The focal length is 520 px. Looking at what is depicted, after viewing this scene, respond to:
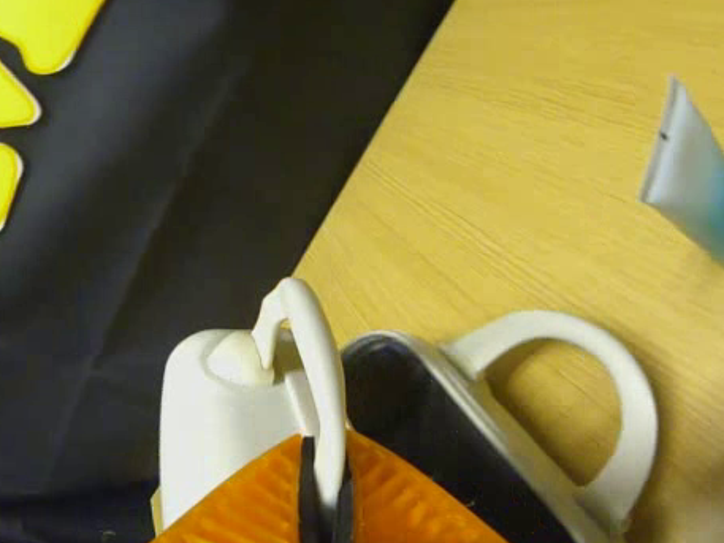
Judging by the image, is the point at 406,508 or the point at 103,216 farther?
the point at 103,216

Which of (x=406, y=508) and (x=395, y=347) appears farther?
(x=395, y=347)

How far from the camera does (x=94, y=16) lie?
349 mm

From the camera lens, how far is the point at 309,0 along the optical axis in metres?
0.412

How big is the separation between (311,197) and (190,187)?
0.128m

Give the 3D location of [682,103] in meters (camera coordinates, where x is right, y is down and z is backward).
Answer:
(0.099, -0.054, -0.122)

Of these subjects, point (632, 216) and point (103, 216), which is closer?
point (632, 216)

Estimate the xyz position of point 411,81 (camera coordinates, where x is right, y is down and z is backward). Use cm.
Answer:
(5.7, -23.6, -51.4)

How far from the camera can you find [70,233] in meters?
0.452

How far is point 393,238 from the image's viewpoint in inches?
18.10

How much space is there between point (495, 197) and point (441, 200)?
6.2 cm

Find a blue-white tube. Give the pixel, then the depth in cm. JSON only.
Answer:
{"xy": [699, 184], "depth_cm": 13.9}

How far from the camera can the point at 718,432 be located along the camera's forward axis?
188mm

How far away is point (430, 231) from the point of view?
0.419m

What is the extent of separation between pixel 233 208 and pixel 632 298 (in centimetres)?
38.7

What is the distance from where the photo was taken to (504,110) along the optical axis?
386mm

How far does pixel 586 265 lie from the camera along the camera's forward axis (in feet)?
0.939

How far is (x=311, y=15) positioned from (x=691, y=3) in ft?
1.120
